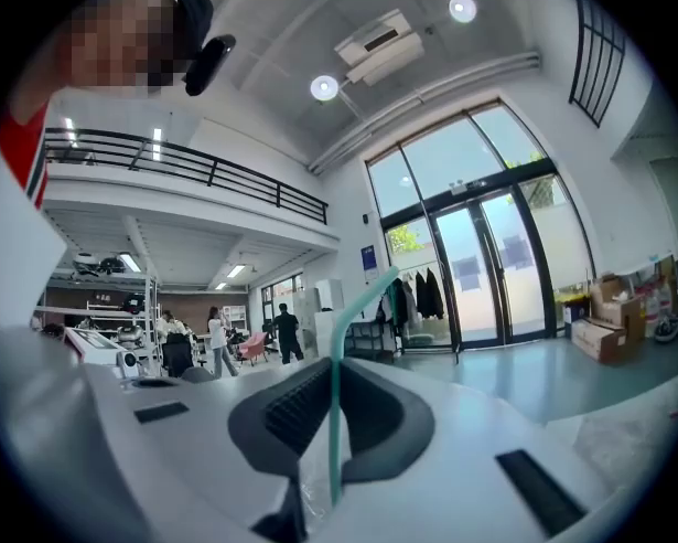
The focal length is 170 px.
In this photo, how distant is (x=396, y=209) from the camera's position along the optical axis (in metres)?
3.224

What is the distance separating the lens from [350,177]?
12.126ft

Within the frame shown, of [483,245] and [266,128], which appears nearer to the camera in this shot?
[483,245]

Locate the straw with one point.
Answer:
[337, 400]

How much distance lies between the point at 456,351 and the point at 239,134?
5902mm

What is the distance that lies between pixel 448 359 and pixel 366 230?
106.94 inches

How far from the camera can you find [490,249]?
2109 mm

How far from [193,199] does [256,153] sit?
6.686 feet

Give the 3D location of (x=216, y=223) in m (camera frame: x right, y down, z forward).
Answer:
(-1.798, -0.715, 2.080)

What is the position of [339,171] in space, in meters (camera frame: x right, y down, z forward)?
(0.001, -2.592, 3.952)

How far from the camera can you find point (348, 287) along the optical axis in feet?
11.359

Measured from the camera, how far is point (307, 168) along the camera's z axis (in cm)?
408.0

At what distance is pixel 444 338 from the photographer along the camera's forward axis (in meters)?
2.483

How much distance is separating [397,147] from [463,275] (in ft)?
10.360

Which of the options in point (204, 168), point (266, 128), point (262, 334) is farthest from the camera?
point (262, 334)

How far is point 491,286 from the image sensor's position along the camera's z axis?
81.56 inches

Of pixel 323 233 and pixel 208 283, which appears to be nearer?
pixel 323 233

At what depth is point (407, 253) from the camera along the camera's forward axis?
3029 millimetres
